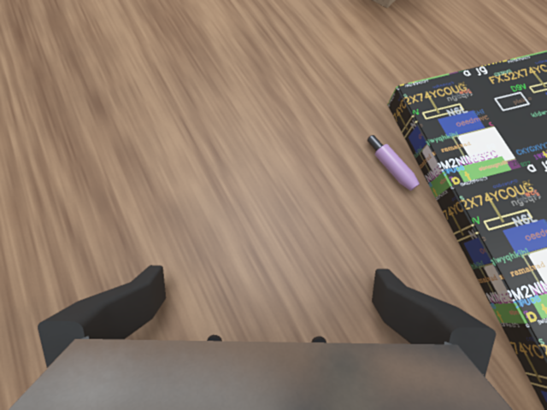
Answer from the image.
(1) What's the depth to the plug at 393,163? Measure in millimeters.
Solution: 169 mm
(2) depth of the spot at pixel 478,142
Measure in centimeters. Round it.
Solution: 16 cm
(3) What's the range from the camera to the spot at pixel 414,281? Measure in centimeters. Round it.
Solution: 15 cm
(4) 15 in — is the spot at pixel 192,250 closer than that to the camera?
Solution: yep
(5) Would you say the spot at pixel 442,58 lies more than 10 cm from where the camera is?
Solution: yep
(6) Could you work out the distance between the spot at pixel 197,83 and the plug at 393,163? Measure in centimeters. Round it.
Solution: 15 cm
